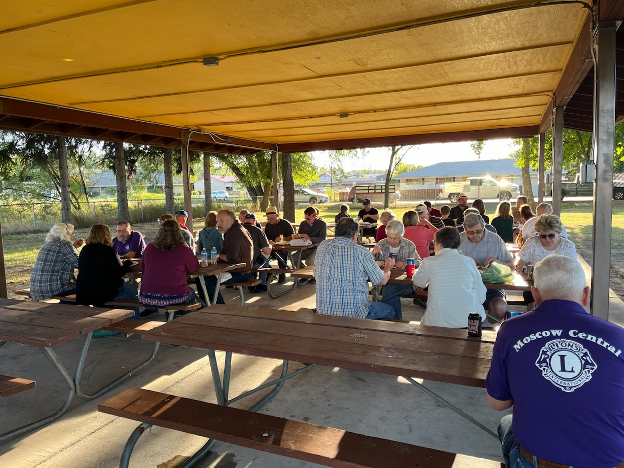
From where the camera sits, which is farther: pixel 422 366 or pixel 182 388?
pixel 182 388

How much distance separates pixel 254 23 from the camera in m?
3.38

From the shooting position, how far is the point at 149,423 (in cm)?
241

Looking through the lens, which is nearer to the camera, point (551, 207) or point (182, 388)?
point (182, 388)

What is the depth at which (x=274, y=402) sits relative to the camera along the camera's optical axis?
3.43m

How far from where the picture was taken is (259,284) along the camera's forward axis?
7160 mm

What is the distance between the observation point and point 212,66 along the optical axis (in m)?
4.37

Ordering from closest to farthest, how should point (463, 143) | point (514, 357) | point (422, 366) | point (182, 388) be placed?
point (514, 357) → point (422, 366) → point (182, 388) → point (463, 143)

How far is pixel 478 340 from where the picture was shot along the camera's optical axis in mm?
2552

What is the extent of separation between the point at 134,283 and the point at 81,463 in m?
3.96

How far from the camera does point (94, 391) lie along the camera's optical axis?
3.70 m

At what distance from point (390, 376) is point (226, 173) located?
68.4 ft

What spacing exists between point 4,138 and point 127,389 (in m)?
15.3

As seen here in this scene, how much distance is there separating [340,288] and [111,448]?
1.90 m

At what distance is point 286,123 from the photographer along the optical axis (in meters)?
8.25

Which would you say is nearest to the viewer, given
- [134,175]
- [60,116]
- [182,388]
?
[182,388]

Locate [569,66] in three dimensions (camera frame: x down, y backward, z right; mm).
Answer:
(-1682, -4518, 2585)

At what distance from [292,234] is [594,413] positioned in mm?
6598

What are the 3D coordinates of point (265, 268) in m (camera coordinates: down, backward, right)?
(0.49, -6.37, -0.66)

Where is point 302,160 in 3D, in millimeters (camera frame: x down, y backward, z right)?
(-3398, -20932, -436)

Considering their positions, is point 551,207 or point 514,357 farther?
point 551,207

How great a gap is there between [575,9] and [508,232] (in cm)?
489

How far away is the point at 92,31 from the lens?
11.3 feet
